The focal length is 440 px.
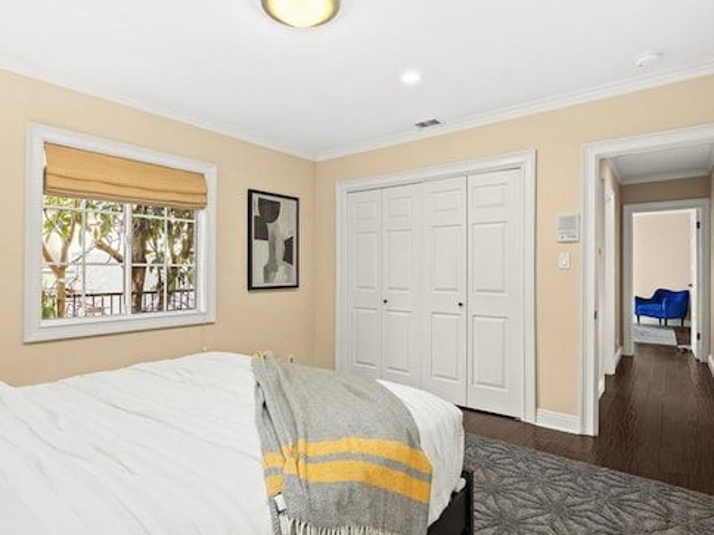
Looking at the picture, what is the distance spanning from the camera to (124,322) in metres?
3.21

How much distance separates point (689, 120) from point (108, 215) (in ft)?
13.3

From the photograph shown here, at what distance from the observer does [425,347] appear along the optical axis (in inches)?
162

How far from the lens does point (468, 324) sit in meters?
3.85

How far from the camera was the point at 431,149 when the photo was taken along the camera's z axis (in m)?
4.04

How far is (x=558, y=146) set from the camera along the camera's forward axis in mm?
3372

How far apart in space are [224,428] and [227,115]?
114 inches

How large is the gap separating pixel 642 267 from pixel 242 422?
10464 millimetres

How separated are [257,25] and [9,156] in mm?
1730

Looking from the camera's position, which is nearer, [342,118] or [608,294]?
[342,118]

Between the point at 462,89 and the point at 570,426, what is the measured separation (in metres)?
2.59

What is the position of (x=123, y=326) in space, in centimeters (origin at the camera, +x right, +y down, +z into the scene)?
(-173, 43, 319)

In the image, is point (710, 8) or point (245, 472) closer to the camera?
point (245, 472)

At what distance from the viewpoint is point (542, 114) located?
11.3 ft

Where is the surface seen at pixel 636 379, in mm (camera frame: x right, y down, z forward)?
(3073, 1236, 4959)

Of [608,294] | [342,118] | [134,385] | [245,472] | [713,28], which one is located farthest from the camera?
[608,294]

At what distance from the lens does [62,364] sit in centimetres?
287

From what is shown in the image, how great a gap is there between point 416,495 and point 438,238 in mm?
2865

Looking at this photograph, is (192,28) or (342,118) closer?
(192,28)

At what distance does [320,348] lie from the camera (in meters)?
4.81

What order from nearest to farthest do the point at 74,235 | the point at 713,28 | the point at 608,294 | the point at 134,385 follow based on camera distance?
the point at 134,385 → the point at 713,28 → the point at 74,235 → the point at 608,294

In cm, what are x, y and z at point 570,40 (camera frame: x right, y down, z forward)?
(120, -128, 253)

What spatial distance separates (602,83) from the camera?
309 centimetres
